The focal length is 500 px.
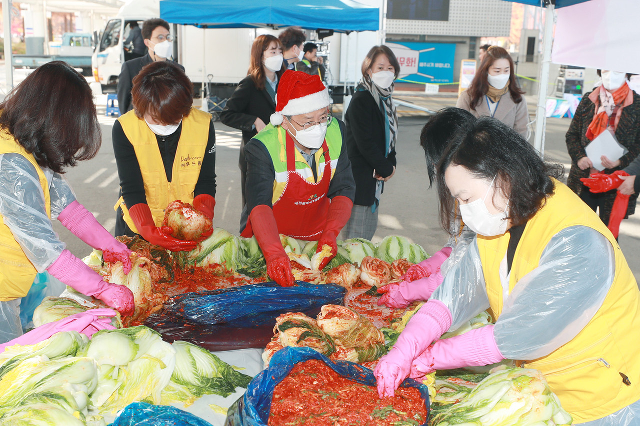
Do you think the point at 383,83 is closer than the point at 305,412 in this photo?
No

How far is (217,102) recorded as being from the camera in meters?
12.9

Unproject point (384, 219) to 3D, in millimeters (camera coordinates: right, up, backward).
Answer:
(900, -90, -7016)

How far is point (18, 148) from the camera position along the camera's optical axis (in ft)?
6.27

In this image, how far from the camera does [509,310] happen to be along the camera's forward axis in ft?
5.23

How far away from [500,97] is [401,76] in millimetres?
12066

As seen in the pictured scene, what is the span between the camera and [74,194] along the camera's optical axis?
8.27 feet

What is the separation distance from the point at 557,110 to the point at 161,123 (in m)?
15.5

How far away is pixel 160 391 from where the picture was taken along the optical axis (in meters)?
1.74

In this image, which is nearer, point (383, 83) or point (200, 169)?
point (200, 169)

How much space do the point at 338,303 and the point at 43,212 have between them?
54.1 inches

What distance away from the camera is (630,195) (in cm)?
437

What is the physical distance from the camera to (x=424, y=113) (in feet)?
53.9

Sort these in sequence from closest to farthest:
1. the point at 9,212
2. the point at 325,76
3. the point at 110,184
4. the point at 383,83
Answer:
the point at 9,212 → the point at 383,83 → the point at 110,184 → the point at 325,76

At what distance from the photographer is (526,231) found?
1.63m

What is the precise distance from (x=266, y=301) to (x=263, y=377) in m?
0.83

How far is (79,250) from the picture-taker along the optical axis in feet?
18.7

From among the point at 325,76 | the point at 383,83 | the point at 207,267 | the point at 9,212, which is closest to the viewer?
the point at 9,212

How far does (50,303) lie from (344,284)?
1.40 metres

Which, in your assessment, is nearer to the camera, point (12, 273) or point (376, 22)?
point (12, 273)

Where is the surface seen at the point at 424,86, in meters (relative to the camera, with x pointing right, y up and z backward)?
(4.77, 5.79, -23.11)

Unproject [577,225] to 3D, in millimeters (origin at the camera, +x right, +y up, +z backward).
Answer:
(767, -37, -1505)

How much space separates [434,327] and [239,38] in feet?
40.7
